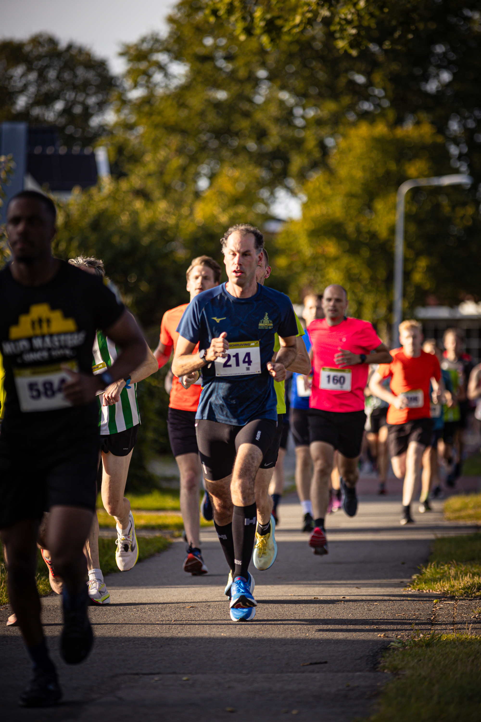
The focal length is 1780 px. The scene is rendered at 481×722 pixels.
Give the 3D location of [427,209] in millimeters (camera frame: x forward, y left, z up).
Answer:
(61156, -6410, 5180)

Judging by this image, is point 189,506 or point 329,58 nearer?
point 189,506

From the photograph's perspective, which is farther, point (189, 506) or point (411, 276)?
point (411, 276)

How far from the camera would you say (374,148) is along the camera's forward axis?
195 feet

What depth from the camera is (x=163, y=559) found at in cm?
1541

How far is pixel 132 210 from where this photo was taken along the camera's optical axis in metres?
50.5

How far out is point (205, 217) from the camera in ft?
193

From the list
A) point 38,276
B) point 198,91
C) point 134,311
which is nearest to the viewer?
point 38,276

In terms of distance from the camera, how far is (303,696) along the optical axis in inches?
301

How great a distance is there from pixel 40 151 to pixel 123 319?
181 feet

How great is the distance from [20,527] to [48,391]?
1.91ft

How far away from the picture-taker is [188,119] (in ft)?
225

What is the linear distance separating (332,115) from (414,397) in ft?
148

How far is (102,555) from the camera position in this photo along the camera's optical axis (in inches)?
584

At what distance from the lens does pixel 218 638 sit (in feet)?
32.0

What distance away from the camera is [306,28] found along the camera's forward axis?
16625 mm

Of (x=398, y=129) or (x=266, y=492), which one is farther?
(x=398, y=129)

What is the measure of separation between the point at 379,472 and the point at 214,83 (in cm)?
4182

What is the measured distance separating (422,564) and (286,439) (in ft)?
19.5

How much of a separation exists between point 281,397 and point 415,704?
19.2 ft

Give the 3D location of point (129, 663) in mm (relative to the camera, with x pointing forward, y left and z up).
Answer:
(8734, 545, -1480)

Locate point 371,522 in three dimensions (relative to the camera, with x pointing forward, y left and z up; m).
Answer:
(20.98, -1.54, -1.90)

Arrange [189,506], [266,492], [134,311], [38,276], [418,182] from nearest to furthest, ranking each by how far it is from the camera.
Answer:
[38,276]
[266,492]
[189,506]
[134,311]
[418,182]
